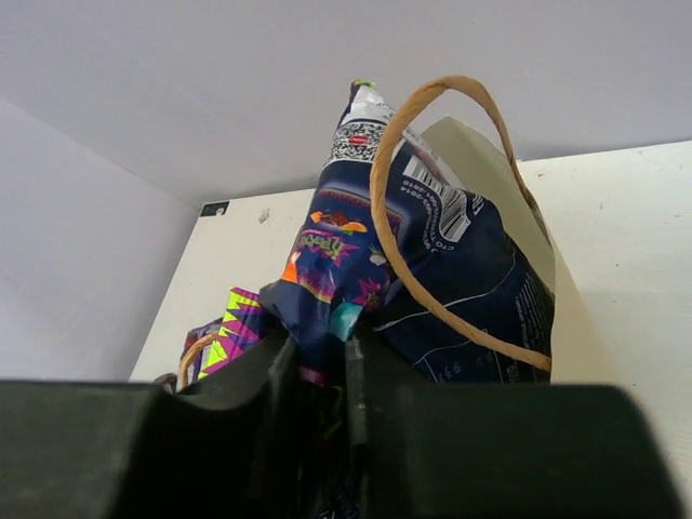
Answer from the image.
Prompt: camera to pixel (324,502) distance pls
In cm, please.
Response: roughly 10.5 centimetres

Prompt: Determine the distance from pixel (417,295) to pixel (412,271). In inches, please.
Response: roughly 0.4 inches

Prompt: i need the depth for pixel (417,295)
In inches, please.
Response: roughly 5.4 inches

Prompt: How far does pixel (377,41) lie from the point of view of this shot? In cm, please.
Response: roughly 42.0 centimetres

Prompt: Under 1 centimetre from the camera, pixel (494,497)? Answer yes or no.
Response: no

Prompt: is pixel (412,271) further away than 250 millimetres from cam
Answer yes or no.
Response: no

